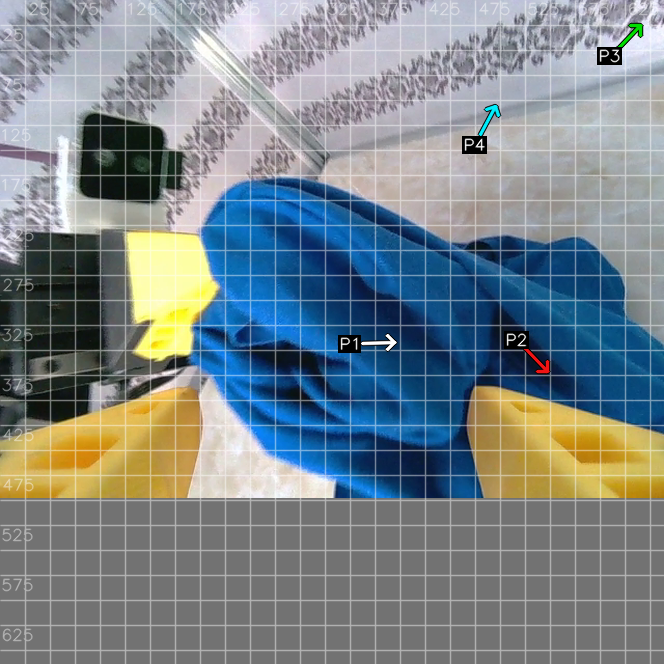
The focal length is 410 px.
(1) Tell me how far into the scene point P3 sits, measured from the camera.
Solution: 422 millimeters.
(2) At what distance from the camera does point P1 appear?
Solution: 128 millimeters.
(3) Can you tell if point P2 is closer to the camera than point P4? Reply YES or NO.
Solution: YES.
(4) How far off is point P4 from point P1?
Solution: 559 millimeters.
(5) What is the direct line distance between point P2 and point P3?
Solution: 461 millimeters.
